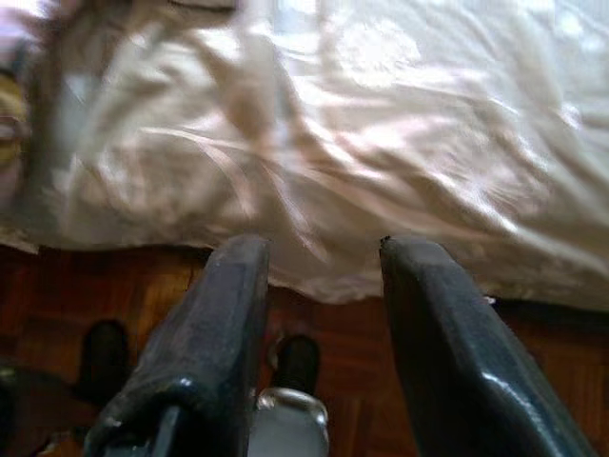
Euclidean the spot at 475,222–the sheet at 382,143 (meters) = 0.090
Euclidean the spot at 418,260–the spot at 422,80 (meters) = 0.218
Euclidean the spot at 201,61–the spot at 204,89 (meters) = 0.018
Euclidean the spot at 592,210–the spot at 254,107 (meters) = 0.247
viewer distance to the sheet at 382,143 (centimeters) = 26.0
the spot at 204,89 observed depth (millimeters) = 262
